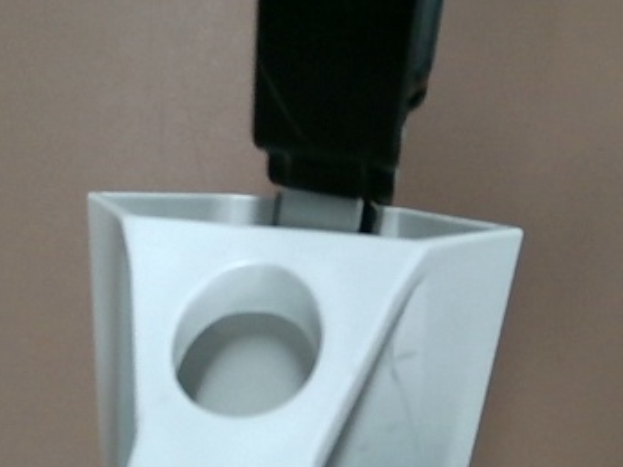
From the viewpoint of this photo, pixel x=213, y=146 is 21.1 in away.
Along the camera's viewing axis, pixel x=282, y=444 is 4.4 in out.
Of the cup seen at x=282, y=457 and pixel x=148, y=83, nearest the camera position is the cup seen at x=282, y=457.
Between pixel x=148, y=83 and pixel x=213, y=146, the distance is 2.7 in.
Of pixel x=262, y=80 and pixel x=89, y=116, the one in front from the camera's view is pixel x=262, y=80.
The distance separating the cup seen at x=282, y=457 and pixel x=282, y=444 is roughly 0.1 in.
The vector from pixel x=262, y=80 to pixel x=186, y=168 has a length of 15.3 in.
